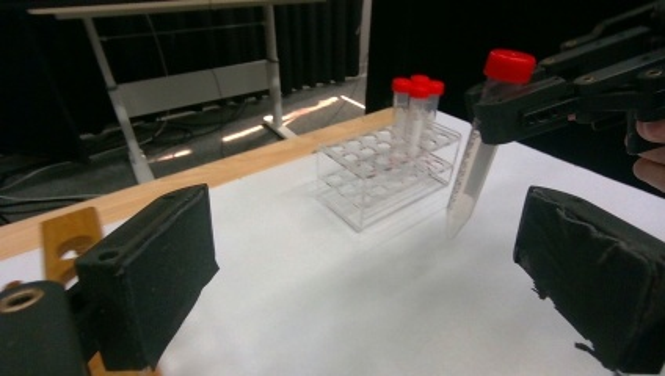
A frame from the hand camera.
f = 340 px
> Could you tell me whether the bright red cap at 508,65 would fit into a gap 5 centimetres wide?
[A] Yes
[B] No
A
